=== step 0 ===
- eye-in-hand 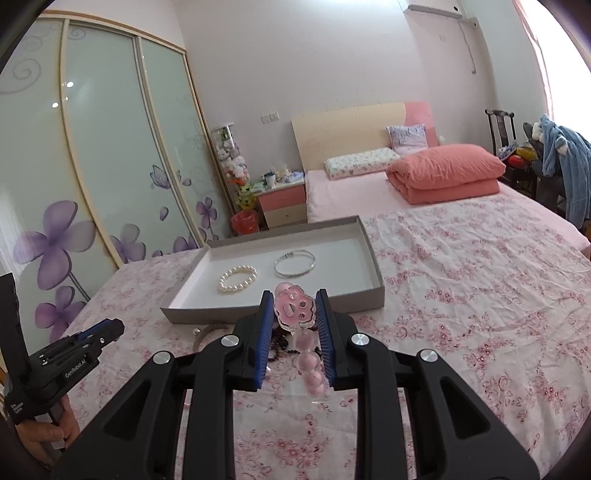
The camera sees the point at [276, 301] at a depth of 12.0 cm.
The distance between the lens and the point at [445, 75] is 161.7 cm.
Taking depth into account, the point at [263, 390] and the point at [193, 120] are 235.1 cm apart.
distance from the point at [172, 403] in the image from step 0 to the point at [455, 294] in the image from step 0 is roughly 29.8 cm
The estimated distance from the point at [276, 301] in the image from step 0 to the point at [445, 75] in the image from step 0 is 293.6 cm.
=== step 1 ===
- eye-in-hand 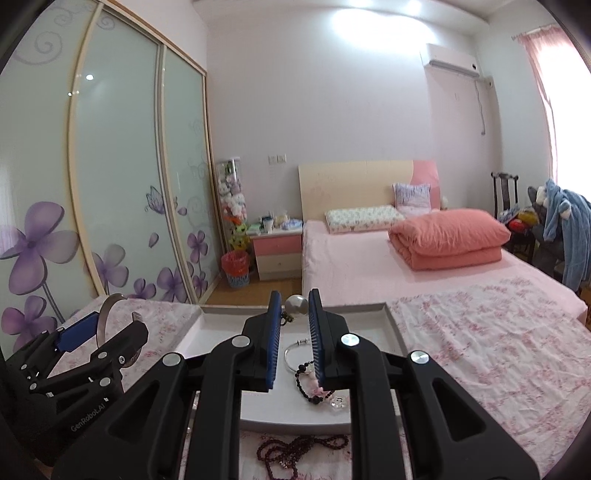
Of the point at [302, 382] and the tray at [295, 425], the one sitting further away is the point at [302, 382].
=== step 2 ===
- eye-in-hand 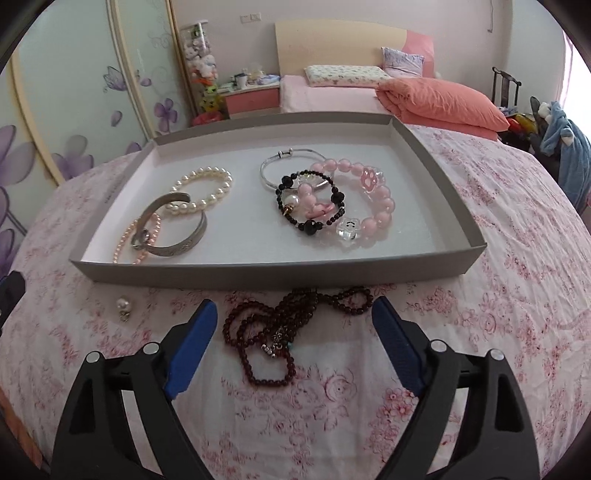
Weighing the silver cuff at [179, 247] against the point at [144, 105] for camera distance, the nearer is the silver cuff at [179, 247].
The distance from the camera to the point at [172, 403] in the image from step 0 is 5.1 cm.
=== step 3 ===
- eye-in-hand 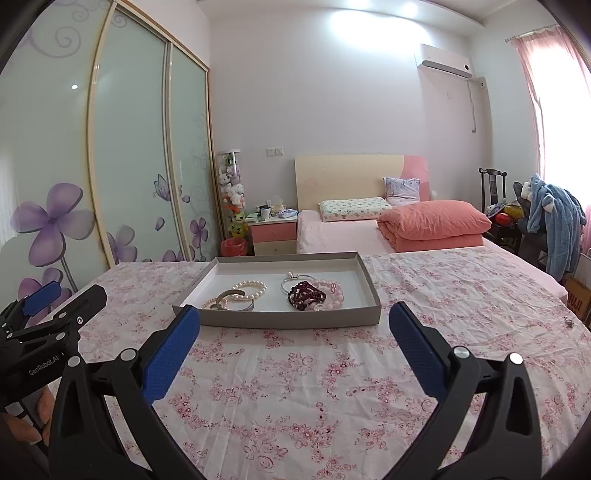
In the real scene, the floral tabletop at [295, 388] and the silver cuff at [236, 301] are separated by 21.4 cm, point to point.
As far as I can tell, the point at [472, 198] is 229.1 cm from the camera.
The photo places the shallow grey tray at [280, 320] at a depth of 30.5 cm.
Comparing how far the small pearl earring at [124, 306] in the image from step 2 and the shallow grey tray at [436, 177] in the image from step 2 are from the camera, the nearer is the small pearl earring.
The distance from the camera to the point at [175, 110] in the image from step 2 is 148.7 cm.
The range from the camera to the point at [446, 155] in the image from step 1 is 201.3 cm.
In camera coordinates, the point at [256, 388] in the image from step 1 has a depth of 6.3 cm.
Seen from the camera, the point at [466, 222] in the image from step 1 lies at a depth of 101.6 cm.
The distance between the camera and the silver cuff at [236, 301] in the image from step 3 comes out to 39.2 cm.
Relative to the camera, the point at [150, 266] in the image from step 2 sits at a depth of 11.6 cm.
